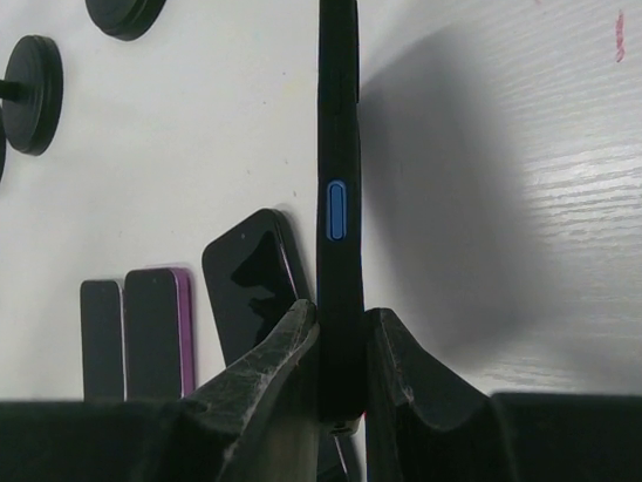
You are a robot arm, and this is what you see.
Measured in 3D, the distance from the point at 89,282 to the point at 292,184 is 22.2 cm.
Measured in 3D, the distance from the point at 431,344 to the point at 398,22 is 14.1 cm.
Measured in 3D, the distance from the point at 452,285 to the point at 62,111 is 41.5 cm.
